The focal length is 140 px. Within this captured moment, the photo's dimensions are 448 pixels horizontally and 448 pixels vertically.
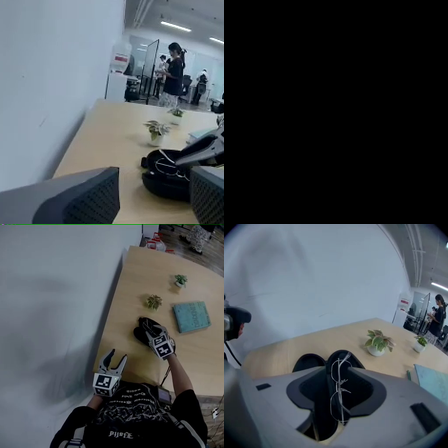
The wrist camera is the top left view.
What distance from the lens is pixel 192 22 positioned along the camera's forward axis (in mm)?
4276

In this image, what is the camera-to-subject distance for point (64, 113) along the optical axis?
56.1 cm

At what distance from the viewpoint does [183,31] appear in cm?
436.8

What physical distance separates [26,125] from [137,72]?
16.710 ft

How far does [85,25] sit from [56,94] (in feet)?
1.159

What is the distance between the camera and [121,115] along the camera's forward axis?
0.705 metres

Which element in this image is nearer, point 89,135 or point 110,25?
point 89,135

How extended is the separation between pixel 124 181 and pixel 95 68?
94.6 cm

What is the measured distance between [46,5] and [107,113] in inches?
19.69

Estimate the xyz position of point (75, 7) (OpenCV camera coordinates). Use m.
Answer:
(-0.144, -0.350, 0.435)

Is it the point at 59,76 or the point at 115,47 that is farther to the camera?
the point at 115,47

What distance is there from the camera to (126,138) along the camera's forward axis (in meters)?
0.479

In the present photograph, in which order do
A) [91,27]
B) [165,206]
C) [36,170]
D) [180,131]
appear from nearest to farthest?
[165,206] < [36,170] < [180,131] < [91,27]

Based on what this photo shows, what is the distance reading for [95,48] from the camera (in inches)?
37.03

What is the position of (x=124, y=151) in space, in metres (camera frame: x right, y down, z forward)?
(0.032, 0.112, 0.410)

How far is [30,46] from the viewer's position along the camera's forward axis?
0.913 ft

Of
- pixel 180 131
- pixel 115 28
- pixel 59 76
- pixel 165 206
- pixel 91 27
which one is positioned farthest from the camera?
pixel 115 28

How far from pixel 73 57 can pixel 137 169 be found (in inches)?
18.46

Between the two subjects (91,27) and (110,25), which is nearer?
(91,27)

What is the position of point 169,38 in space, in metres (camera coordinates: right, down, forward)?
(1.989, -2.720, 4.560)

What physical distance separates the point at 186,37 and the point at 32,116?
566.1 cm

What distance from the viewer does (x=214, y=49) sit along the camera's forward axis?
4.154 metres

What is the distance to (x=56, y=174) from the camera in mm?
303
